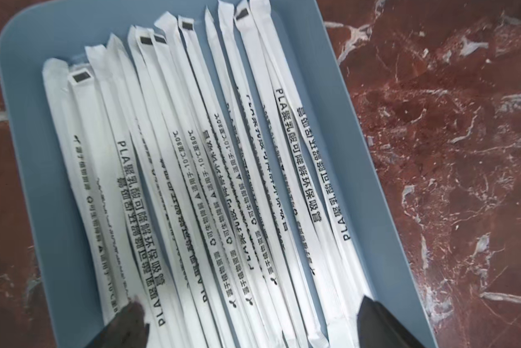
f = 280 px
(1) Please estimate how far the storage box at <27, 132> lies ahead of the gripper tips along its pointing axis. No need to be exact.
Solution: Roughly 8 centimetres ahead of the tips.
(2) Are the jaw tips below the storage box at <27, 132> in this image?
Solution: Yes.
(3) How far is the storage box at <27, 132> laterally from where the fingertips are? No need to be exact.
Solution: That's 13 centimetres left.
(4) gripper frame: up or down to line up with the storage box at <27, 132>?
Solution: It's up in the gripper's frame.
